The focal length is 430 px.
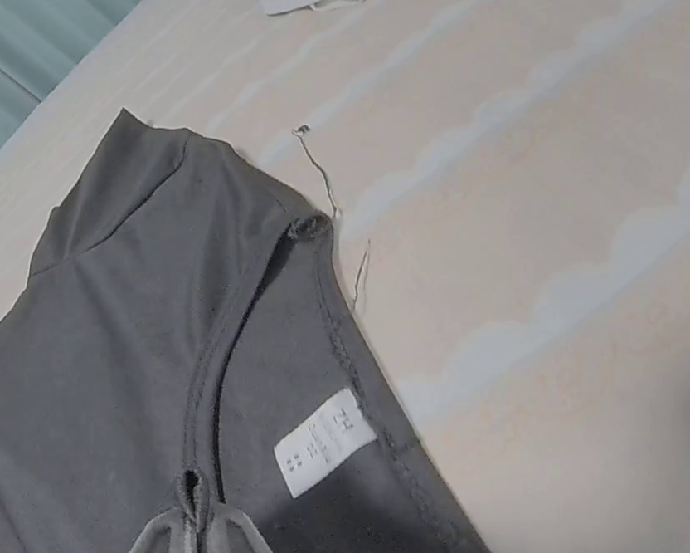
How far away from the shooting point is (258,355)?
0.160m

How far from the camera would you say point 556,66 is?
169 mm

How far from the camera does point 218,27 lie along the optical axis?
0.402m

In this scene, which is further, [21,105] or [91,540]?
[21,105]

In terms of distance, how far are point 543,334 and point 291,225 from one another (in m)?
0.100

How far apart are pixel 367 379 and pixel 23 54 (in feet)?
5.822

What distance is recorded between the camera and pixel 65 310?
0.241 m

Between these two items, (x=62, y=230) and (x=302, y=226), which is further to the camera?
(x=62, y=230)

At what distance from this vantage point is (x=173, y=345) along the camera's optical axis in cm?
17.7

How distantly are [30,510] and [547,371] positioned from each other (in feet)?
0.743

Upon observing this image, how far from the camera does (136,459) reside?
152 mm

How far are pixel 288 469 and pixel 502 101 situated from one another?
0.518 feet

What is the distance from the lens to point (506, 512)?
101mm

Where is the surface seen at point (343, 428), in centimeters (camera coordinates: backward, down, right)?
(-12.6, 4.4, 0.1)

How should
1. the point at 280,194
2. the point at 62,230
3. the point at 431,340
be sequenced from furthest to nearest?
the point at 62,230, the point at 280,194, the point at 431,340

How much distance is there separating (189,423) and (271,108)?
0.191 meters

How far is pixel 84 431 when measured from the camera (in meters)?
0.174

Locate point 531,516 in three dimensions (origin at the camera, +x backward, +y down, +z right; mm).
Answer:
(-98, 55, 48)

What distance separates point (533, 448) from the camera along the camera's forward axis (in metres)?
0.107

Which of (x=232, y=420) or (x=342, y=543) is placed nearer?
(x=342, y=543)

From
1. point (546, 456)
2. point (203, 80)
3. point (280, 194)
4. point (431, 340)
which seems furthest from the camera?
point (203, 80)

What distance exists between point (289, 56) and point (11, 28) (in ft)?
5.155

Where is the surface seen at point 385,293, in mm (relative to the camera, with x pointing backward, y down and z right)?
(-152, 6, 14)
